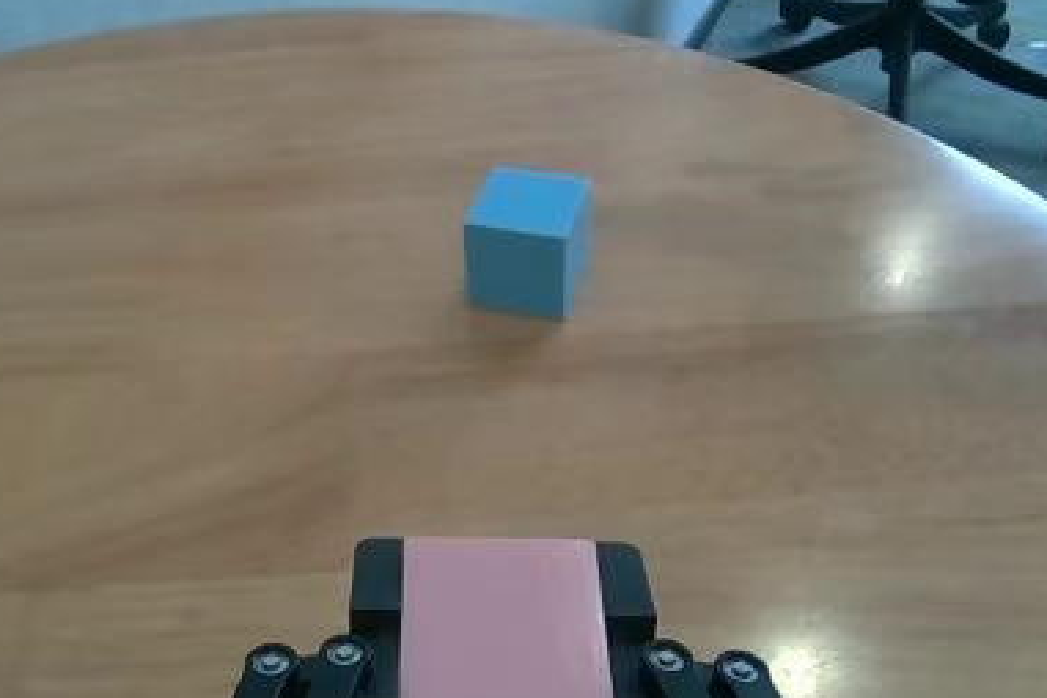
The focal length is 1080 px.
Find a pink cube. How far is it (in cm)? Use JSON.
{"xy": [507, 647], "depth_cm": 14.5}
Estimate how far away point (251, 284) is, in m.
0.34
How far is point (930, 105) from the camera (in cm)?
187.0
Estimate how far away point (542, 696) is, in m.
0.14
